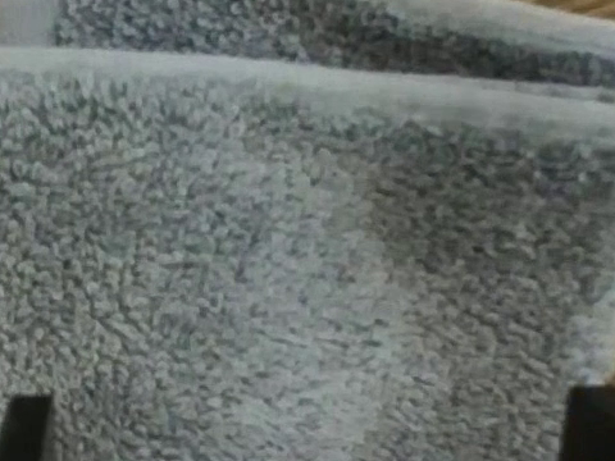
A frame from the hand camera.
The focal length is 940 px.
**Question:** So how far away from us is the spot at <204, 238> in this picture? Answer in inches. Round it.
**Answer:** 8 inches.

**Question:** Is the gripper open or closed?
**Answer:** It is open.

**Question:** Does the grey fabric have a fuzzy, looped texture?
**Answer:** Yes, it does.

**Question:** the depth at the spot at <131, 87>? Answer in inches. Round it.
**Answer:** 7 inches.

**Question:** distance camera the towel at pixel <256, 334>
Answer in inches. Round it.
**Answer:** 8 inches.

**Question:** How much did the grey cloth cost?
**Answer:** The photo can't show what the cloth cost.

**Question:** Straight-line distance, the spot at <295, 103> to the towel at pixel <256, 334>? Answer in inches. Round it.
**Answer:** 2 inches.

